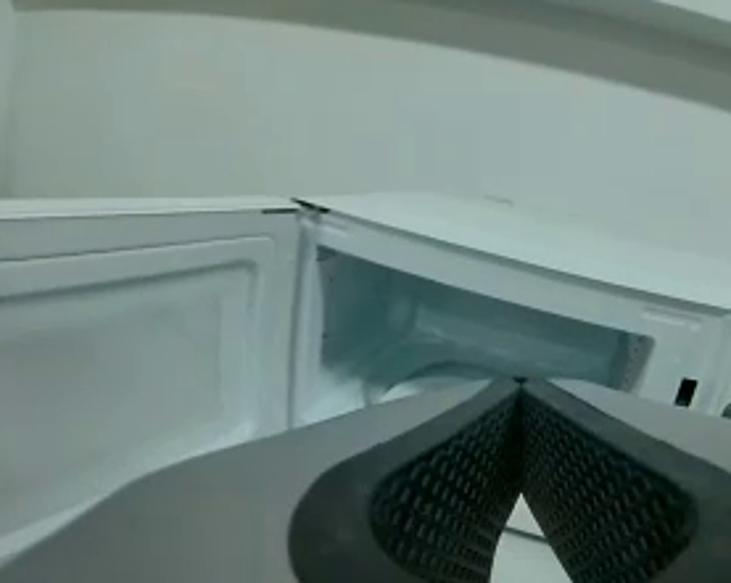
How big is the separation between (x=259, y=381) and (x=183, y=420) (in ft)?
0.23

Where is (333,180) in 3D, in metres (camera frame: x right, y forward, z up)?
(-0.090, 1.045, 0.281)

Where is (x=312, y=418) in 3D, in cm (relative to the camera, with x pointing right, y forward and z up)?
(-5.4, 42.0, -12.4)

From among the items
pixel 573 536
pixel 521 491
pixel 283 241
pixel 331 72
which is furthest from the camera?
pixel 331 72

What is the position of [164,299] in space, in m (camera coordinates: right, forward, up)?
(-0.133, 0.279, -0.009)

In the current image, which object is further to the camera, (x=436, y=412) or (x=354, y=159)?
(x=354, y=159)

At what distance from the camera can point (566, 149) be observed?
0.80m

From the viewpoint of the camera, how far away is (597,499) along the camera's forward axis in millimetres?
77

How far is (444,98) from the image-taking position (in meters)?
0.87

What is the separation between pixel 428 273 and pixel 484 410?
20.6 centimetres

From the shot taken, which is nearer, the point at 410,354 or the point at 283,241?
the point at 283,241

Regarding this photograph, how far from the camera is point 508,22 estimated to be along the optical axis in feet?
2.46

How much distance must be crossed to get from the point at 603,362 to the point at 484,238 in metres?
0.33

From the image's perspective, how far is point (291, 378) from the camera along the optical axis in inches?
15.70

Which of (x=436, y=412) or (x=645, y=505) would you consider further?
(x=436, y=412)

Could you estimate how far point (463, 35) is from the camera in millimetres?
802

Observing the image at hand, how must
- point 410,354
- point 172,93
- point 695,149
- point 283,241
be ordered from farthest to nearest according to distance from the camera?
point 172,93 → point 695,149 → point 410,354 → point 283,241

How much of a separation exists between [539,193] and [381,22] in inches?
23.38

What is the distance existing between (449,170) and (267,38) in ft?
2.08

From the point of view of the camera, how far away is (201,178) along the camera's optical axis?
1.21 metres

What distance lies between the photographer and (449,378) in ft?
1.66

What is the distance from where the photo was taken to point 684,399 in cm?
22.5

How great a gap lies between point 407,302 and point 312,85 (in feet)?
2.30
